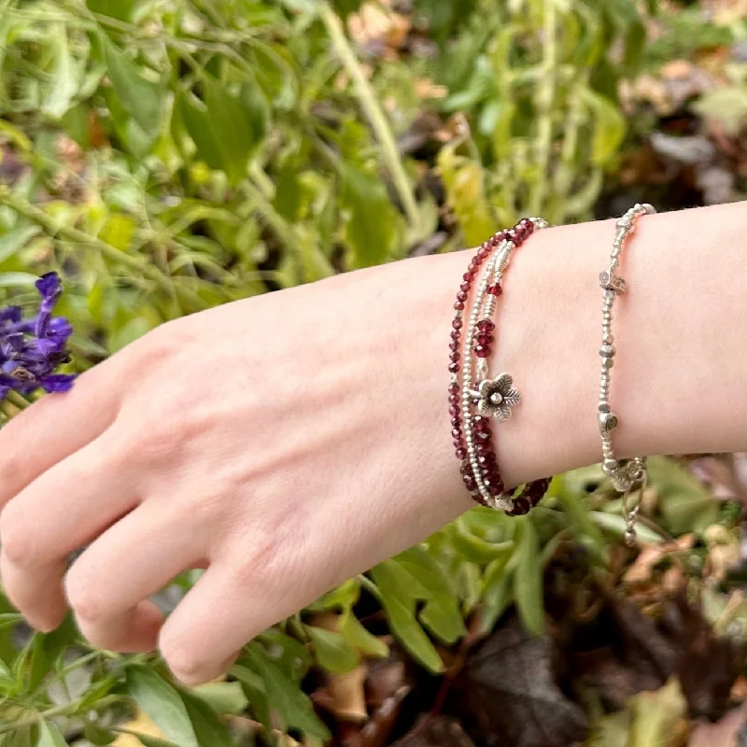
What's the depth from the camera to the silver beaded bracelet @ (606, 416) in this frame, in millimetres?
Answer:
266 mm.
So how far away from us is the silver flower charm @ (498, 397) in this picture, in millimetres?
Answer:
270 mm.
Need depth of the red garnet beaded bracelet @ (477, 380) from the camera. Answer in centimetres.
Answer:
27.2 cm.
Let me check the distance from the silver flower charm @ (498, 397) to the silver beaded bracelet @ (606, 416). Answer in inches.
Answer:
0.9 in.
